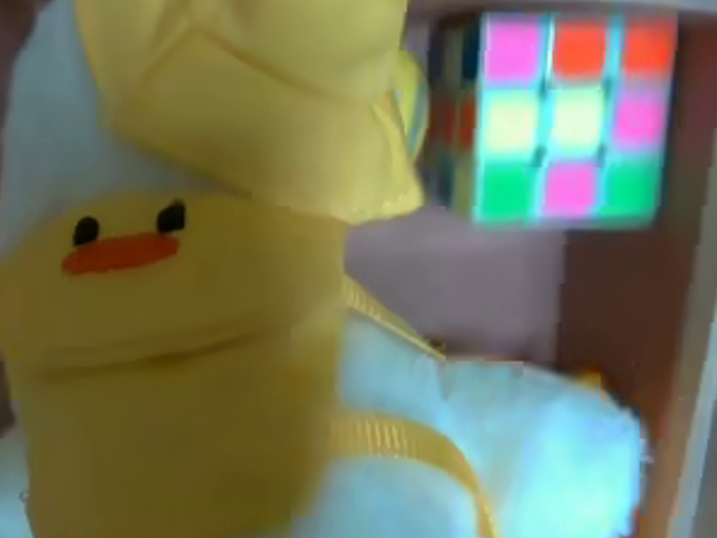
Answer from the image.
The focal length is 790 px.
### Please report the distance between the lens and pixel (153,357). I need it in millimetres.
82 millimetres.

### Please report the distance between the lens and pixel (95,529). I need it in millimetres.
79 millimetres.

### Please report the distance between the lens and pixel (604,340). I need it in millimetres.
267 millimetres.

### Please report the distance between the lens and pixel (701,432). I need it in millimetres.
218 millimetres.

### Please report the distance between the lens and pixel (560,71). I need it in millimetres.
224 millimetres.

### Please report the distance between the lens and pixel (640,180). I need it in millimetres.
235 millimetres.

